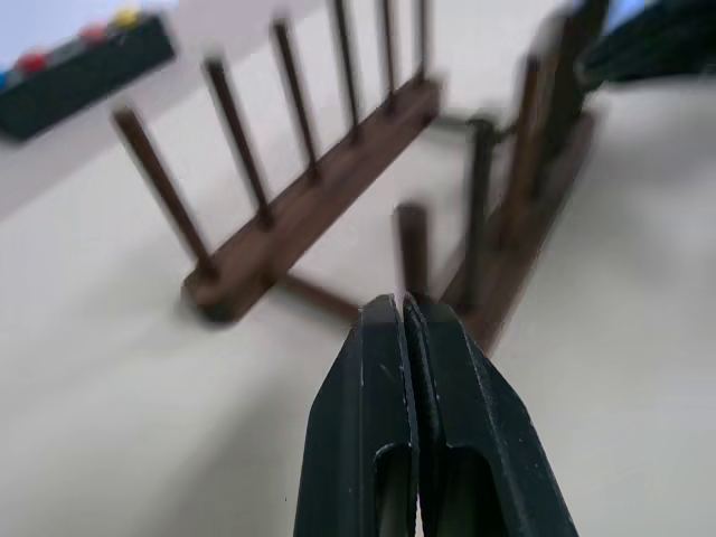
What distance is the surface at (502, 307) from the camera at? 6.7 inches
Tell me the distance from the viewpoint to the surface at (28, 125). 13.9 inches
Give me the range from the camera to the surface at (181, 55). 16.7 inches
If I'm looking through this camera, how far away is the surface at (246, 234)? 8.3 inches
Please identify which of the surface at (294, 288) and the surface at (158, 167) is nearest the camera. The surface at (158, 167)
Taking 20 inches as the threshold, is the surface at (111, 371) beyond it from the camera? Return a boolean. False
